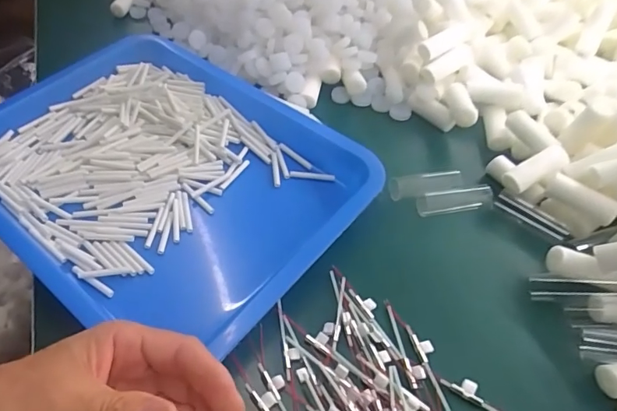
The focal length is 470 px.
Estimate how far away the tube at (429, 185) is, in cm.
39.7
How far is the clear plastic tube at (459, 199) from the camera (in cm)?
39.6
